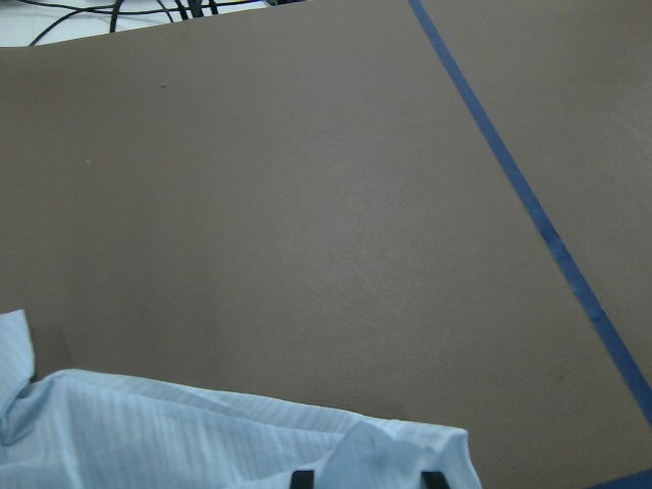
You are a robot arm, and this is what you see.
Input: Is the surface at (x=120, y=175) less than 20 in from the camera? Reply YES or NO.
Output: YES
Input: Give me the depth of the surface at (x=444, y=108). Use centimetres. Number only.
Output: 33.4
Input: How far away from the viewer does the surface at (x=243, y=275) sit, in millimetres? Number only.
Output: 267
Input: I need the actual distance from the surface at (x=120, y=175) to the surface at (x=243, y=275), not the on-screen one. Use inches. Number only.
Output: 4.6
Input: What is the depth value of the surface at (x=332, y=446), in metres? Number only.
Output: 0.209
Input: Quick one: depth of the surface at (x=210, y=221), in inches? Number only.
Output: 11.3
